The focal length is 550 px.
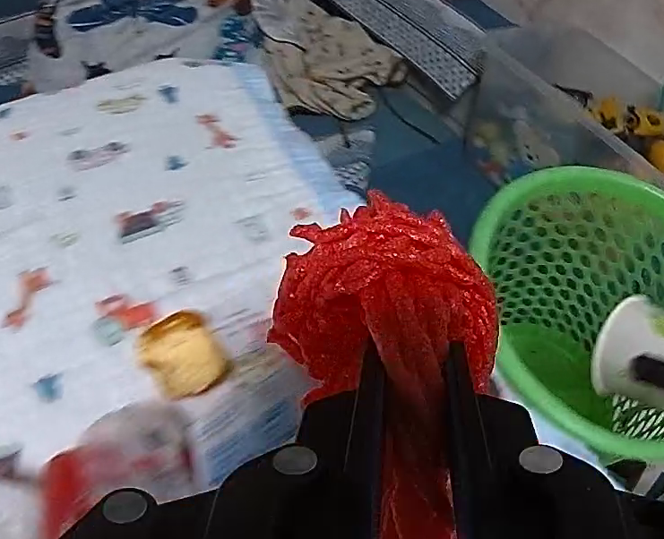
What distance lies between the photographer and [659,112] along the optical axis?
83.5 centimetres

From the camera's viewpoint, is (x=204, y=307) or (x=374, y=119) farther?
(x=374, y=119)

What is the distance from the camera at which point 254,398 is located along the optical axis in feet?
0.826

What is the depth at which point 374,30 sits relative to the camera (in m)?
1.107

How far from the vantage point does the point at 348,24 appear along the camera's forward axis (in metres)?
1.059

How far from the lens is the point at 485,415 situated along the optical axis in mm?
92

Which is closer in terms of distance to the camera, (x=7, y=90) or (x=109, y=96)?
(x=109, y=96)

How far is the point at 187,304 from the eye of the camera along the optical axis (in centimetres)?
34.9

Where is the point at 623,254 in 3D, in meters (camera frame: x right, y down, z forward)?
(0.288, -0.011, 0.495)

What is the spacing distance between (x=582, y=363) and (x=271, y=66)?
0.781m

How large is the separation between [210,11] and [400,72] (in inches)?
16.49

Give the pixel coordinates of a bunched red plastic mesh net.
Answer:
(387, 315)

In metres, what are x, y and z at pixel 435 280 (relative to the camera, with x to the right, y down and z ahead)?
(0.024, 0.003, 0.127)

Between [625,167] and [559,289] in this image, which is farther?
[625,167]

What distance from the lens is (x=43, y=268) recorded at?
34.2 cm

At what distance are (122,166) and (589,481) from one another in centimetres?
42.0

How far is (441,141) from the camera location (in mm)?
1033

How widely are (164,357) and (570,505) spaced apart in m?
0.271
